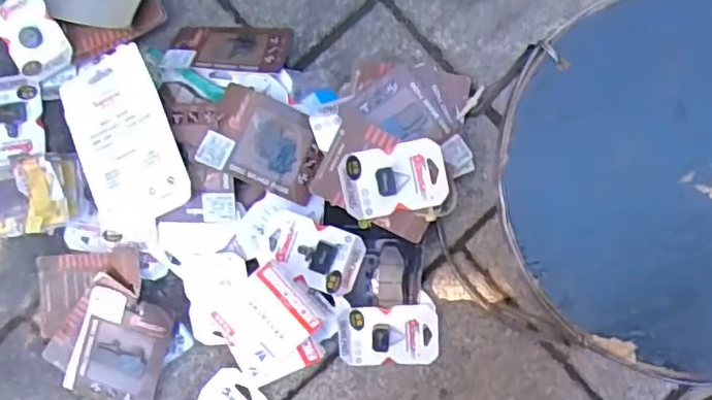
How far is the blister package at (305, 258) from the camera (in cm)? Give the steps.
Edges: (262, 235), (359, 270)
Actual size ≈ 10.1 cm
Size in the image = √((359 - 262)² + (270 - 235)²) = 103 px
Focal length ≈ 640 px
Depth = focal length · actual size / size in the image = 640 · 10.1 / 103 = 62.8 cm
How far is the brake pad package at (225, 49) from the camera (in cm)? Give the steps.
Edges: (170, 46), (288, 50)
Actual size ≈ 12.0 cm
Size in the image = √((288 - 170)² + (50 - 46)²) = 118 px
Depth = focal length · actual size / size in the image = 640 · 12.0 / 118 = 65.1 cm
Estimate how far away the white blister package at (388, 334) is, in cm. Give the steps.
Edges: (337, 337), (438, 335)
Actual size ≈ 10.1 cm
Size in the image = √((438 - 337)² + (337 - 335)²) = 101 px
Depth = focal length · actual size / size in the image = 640 · 10.1 / 101 = 64.0 cm
